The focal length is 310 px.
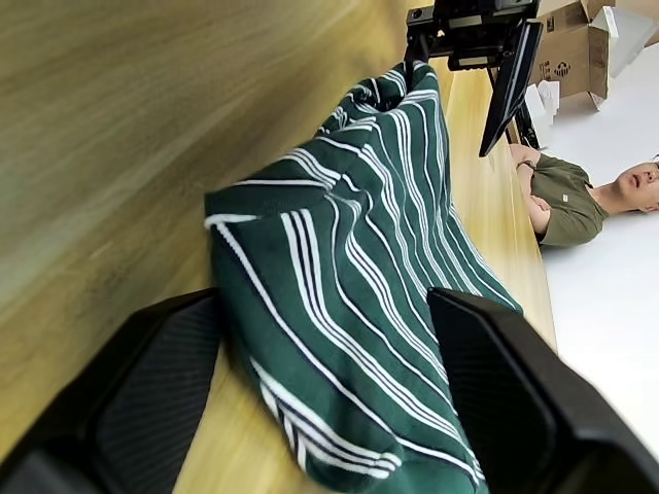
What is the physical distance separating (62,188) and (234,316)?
0.05 m

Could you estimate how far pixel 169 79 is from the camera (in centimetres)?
9.5

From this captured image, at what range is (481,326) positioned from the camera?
0.226 ft

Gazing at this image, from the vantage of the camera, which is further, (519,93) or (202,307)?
(519,93)

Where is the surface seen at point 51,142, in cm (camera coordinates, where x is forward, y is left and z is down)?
(6.9, 6.2, -2.7)

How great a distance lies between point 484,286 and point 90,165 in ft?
0.97

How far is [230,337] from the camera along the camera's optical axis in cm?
9.9

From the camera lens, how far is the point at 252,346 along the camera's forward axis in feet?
0.33

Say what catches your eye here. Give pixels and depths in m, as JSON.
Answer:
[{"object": "black stand", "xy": [485, 46], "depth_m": 0.227}]

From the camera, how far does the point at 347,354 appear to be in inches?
4.87

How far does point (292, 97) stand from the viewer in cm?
14.3

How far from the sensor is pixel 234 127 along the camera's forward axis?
0.11m

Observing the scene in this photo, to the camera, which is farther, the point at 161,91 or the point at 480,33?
the point at 480,33

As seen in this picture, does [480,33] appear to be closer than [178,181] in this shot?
No

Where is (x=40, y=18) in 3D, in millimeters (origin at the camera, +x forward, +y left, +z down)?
(71, 68, -59)

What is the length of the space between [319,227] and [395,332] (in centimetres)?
7.1

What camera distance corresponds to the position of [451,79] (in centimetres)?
42.0

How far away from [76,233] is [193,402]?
0.156ft
